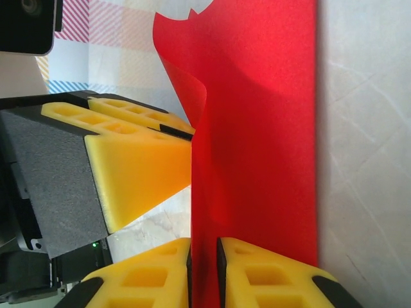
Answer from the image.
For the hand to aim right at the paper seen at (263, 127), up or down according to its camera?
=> Up, in the camera frame.
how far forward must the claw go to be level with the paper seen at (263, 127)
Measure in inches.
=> That'd be 0.6 inches.
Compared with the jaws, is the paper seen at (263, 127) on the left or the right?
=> Hmm, right.
